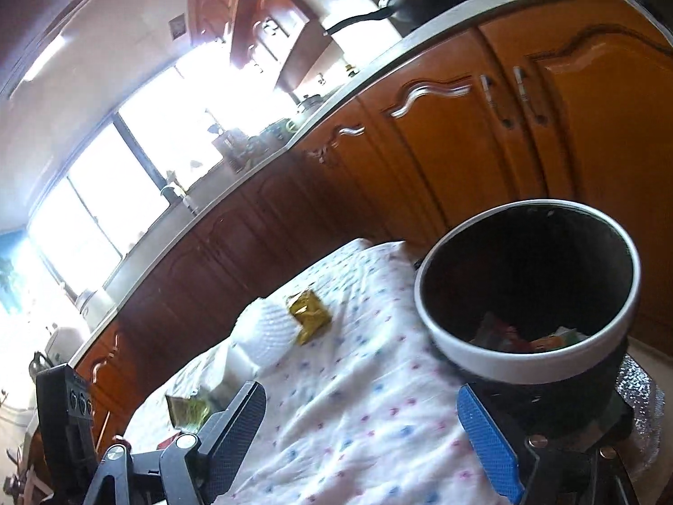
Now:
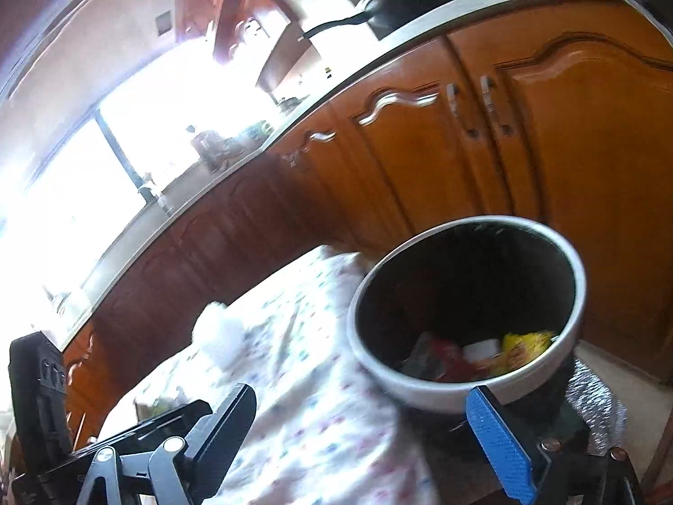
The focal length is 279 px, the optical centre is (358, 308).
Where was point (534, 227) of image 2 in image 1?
[586, 209]
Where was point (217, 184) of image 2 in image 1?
[243, 183]
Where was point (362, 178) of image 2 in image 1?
[394, 171]
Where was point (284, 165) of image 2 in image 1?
[311, 161]
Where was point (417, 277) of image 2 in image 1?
[473, 259]
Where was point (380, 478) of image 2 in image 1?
[462, 458]
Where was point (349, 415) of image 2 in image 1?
[421, 396]
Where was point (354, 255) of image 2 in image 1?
[400, 243]
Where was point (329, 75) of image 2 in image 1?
[350, 72]
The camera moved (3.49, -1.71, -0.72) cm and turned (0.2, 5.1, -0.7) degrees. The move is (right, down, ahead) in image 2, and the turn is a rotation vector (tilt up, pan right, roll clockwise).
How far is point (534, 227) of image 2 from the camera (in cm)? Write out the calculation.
Same point in image 1: (586, 209)
Lens distortion: too large to triangulate
Depth by eye ≈ 20.8 cm
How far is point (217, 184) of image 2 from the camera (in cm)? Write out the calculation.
Same point in image 1: (243, 183)
Lens distortion: too large to triangulate
Depth by eye ≈ 127.4 cm
